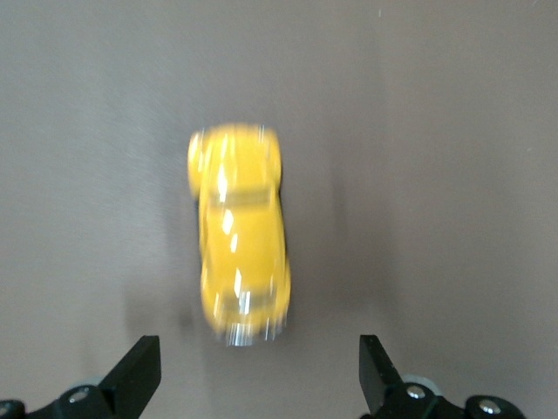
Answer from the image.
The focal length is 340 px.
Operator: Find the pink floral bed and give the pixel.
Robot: No pink floral bed in view.
Operator: Tell me the distance from the viewpoint to the car. Report lengths in centimetres. Leave out the unit.
Robot: 15.5
